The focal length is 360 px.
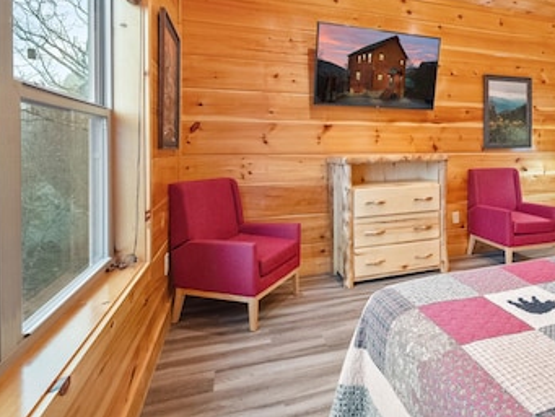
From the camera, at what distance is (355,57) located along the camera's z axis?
124 inches

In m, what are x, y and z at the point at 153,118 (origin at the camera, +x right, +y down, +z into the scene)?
(-0.63, -0.52, 2.20)

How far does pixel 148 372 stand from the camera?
218 centimetres

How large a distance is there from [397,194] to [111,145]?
203cm

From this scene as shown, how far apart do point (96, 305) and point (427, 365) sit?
1.25m

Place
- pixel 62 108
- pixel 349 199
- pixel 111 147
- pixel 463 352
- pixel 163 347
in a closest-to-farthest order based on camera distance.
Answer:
pixel 463 352 → pixel 62 108 → pixel 111 147 → pixel 163 347 → pixel 349 199

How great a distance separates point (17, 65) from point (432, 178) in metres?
2.96

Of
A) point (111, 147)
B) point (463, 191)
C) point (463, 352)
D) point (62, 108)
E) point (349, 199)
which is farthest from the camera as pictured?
point (463, 191)

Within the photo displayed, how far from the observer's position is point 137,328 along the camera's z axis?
6.53 ft

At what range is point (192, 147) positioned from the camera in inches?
127

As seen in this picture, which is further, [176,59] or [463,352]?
[176,59]

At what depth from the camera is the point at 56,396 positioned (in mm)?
1101

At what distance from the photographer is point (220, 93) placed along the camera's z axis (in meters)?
3.16

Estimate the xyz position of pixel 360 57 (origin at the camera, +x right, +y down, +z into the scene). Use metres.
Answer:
(0.78, -1.41, 3.16)

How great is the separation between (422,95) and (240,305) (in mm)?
2466

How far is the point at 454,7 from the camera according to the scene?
10.5 feet

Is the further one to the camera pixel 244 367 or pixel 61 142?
pixel 244 367

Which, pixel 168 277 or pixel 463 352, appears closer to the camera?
pixel 463 352

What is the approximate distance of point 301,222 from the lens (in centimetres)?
341

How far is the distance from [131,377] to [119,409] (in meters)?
0.18

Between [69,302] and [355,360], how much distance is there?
104 cm

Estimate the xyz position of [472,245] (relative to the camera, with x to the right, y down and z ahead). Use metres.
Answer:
(2.07, 0.39, 3.54)

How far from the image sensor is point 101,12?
1.93 meters
